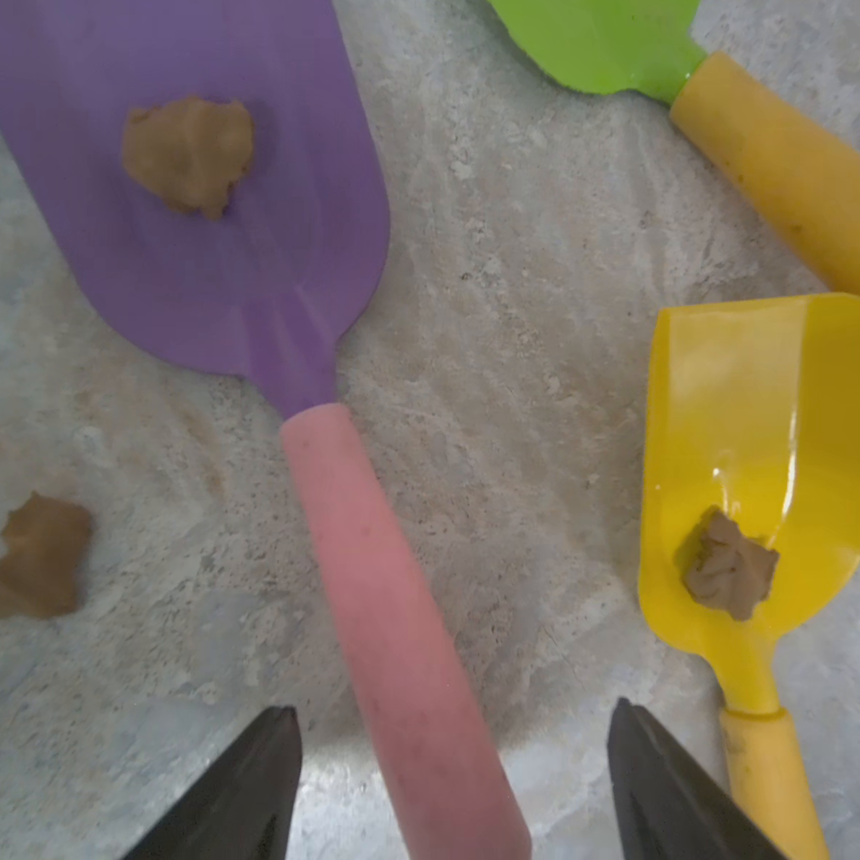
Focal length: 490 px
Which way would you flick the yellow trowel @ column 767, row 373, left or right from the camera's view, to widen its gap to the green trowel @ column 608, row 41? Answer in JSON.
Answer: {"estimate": "right"}
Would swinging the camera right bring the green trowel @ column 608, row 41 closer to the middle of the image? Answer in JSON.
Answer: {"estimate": "yes"}
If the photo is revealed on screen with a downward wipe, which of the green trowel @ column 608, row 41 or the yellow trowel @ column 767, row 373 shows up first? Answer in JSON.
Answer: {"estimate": "the green trowel"}
